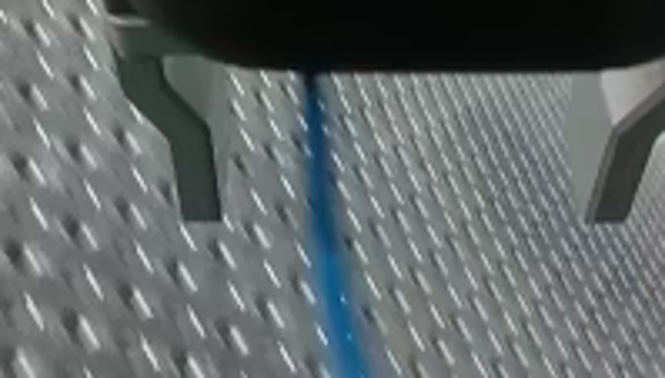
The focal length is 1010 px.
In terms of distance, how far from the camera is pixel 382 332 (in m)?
0.303

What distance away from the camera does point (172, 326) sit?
0.242m

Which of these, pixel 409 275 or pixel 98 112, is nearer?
pixel 98 112

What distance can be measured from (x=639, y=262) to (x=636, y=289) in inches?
1.32

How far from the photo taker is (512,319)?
36.9 cm

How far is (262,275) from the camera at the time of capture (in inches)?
11.06

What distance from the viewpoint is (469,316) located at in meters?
0.347

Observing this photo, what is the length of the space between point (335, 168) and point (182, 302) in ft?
0.376

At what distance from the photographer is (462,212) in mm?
403

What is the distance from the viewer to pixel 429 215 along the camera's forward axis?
0.379 metres

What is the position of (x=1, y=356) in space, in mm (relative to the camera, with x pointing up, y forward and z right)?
(-33, 203, -66)

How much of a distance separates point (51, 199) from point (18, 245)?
0.020 metres

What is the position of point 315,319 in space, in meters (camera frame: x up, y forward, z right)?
(-0.036, 0.284, -0.005)

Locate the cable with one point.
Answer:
[329, 269]

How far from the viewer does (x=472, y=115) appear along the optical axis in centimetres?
48.9

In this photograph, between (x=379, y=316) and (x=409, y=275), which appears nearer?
(x=379, y=316)

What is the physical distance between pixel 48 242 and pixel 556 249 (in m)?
0.265

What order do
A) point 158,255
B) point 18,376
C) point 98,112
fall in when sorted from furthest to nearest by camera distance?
point 98,112
point 158,255
point 18,376
